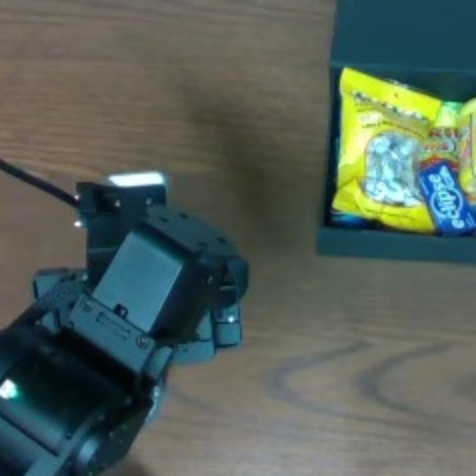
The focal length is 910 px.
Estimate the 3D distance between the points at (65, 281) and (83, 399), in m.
0.18
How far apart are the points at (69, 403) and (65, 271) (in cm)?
19.5
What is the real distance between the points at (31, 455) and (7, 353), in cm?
5.2
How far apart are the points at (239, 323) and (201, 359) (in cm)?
3.7
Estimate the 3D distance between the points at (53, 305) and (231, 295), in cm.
12.1
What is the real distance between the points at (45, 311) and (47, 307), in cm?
0.3
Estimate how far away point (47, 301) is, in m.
0.62
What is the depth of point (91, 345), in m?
0.49
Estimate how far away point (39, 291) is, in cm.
62.0
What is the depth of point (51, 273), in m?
0.62
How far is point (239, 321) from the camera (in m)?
0.64
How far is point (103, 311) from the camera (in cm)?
48.3
